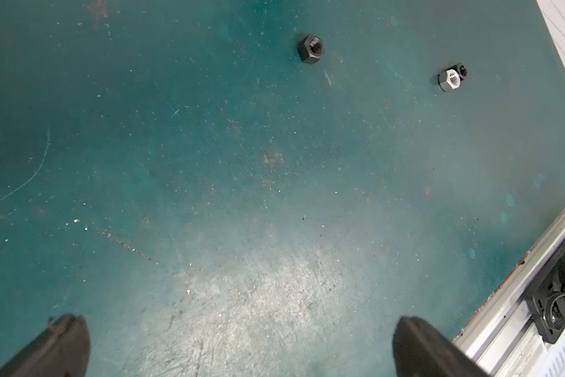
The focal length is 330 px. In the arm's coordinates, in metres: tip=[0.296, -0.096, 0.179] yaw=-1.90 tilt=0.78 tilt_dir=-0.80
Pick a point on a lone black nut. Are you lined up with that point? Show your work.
Lone black nut: at (310, 49)
Spot straight below the gripper: (150, 268)
Offset right in the picture ≈ 0.145 m
Offset up in the picture ≈ 0.190 m
Picture right, in the arm's axes = (cos(yaw), sin(yaw)) = (cos(-1.90), sin(-1.90)) = (-0.323, -0.946)
Picture up, in the arm's axes = (-sin(yaw), cos(yaw)) = (0.946, -0.323)
Move = offset right * picture right + offset up * picture up = 0.145 * (-0.323, -0.946) + 0.190 * (0.946, -0.323) = (0.133, -0.199) m
Goal = tip + move = (0.296, -0.096) + (0.133, -0.199) = (0.429, -0.295) m
Length of the move = sqrt(0.133^2 + (-0.199)^2) = 0.239 m
Lined up (within 0.02 m)? 0.239 >= 0.02, so no
